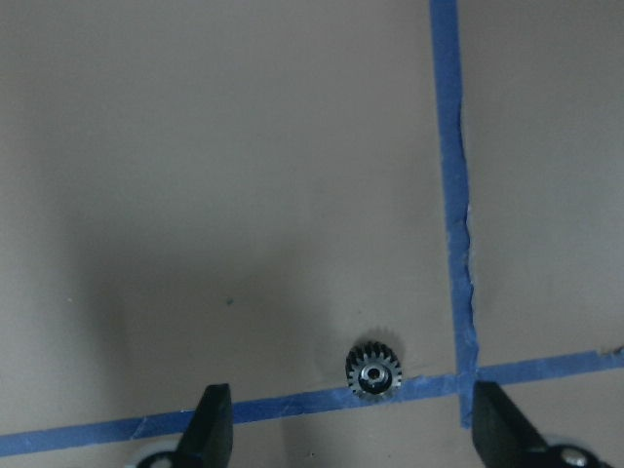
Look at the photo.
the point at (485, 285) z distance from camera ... 7.1 in
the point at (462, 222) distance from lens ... 6.9 in
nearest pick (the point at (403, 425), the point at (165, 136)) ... The point at (165, 136)
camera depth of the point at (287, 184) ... 6.7 in
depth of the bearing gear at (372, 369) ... 7.1 in
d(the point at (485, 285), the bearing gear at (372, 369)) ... 2.2 in
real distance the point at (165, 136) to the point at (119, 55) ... 1.3 in
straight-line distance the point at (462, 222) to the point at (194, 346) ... 4.6 in
